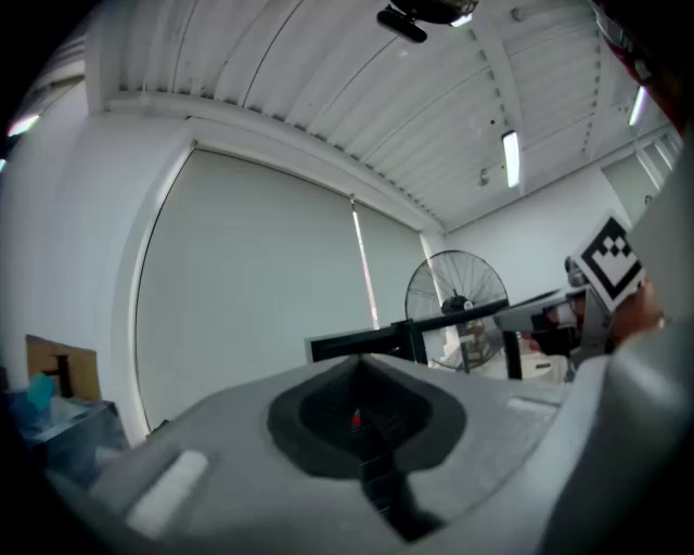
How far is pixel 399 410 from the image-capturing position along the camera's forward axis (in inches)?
2.56

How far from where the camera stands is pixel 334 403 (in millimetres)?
75

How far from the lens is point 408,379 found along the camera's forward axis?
69 millimetres

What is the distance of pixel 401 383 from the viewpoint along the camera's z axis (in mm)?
67

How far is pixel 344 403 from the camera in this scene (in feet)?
0.268

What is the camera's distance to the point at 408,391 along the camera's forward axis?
0.202 feet

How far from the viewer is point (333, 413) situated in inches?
2.88

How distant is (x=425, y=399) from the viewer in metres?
0.053

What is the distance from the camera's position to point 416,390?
0.059m
